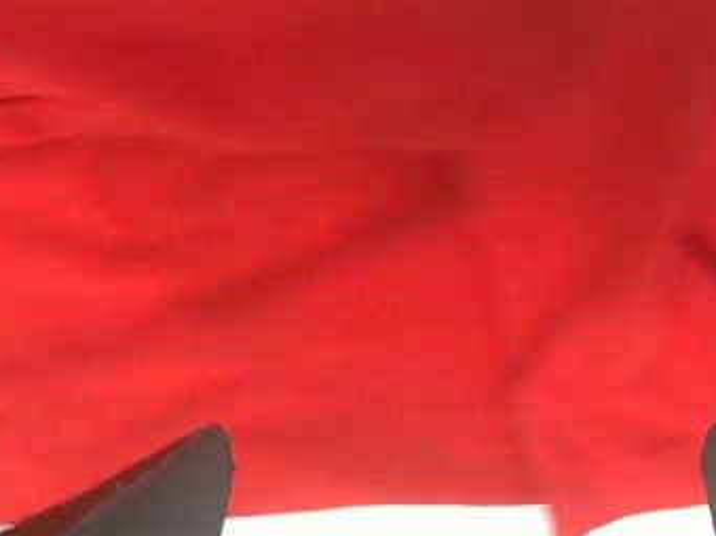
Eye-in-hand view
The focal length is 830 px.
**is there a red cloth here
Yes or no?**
yes

